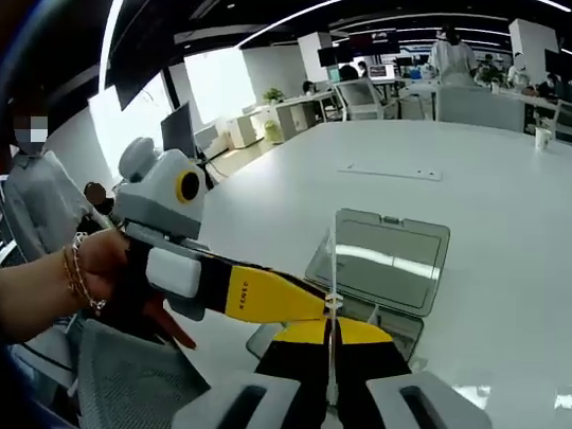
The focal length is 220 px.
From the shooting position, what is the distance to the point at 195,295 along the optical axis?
102mm

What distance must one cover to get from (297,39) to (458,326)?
666.0 cm

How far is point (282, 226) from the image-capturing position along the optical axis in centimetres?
47.2

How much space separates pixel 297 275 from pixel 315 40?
6050 millimetres

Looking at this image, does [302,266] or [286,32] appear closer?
[302,266]

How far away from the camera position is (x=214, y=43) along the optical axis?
3.524 m

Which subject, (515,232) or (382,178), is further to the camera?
(382,178)

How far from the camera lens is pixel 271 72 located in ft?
15.476

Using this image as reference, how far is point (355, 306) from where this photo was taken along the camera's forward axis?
0.764ft

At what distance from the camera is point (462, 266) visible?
23.8cm

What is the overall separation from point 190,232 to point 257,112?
431.2 centimetres

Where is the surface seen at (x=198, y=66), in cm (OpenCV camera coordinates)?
(-197.0, -304.6, 365.3)

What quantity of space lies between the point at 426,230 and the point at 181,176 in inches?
10.67

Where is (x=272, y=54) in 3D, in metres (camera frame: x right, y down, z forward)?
(-0.518, -4.015, 4.582)

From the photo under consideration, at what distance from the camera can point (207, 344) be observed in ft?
0.913

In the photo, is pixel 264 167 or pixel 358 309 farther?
pixel 264 167

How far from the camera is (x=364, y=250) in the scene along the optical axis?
27.2 centimetres

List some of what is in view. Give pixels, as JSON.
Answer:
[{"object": "clear fixture", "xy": [375, 279]}, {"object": "white table", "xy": [519, 236]}, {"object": "thin clear divider", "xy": [332, 268]}]
